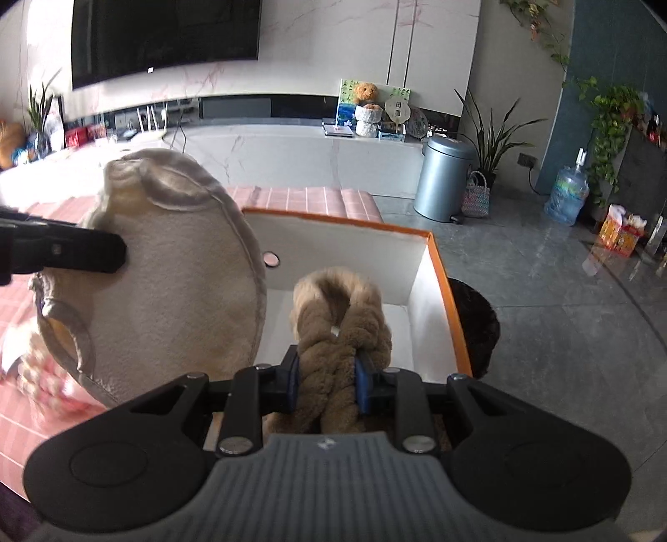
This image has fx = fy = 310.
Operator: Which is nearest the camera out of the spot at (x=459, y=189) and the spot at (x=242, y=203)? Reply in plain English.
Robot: Between the spot at (x=459, y=189) and the spot at (x=242, y=203), the one closer to the camera is the spot at (x=242, y=203).
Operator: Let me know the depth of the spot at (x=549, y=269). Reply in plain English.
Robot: The scene depth at the spot at (x=549, y=269) is 4.2 feet.
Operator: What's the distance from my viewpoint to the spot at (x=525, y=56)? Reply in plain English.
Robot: The distance from the camera to the spot at (x=525, y=56) comes out to 4.2 feet.
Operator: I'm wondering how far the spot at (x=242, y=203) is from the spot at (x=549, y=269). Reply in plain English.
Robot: The real-world distance between the spot at (x=549, y=269) and the spot at (x=242, y=203) is approximately 4.8 feet.
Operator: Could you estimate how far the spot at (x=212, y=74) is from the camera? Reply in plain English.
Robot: The spot at (x=212, y=74) appears at a camera distance of 4.5 feet.
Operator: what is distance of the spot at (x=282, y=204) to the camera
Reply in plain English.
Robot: The estimated depth of the spot at (x=282, y=204) from the camera is 1.9 feet.
